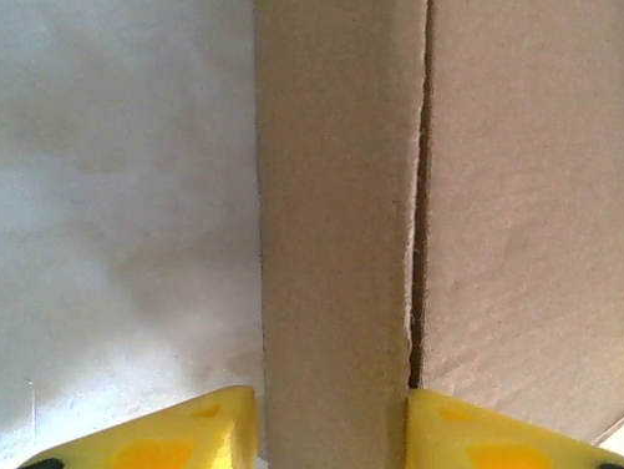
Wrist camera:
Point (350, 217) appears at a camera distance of ninety-two millimetres.
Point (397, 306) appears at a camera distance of eighty-seven millimetres.
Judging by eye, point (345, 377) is ninety-nine millimetres from the camera.
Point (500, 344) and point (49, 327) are one hundred five millimetres apart.
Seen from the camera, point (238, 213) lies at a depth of one hundred nineteen millimetres.
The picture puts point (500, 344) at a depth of one hundred twenty-four millimetres.
